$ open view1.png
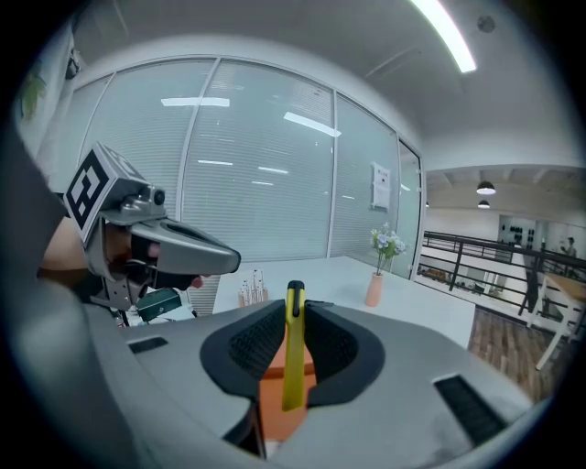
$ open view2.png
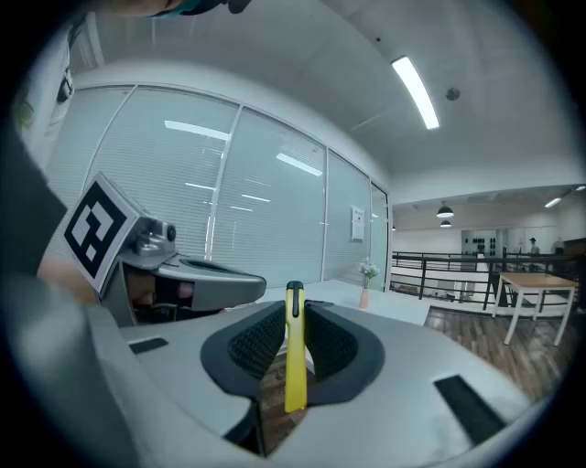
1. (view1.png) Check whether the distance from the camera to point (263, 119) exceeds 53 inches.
No
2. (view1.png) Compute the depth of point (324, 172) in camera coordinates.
41.9 inches
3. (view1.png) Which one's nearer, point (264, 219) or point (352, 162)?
Point (264, 219)
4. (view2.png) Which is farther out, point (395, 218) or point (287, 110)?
Point (395, 218)
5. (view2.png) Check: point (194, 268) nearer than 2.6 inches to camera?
No
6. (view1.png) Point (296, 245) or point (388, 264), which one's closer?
Point (296, 245)
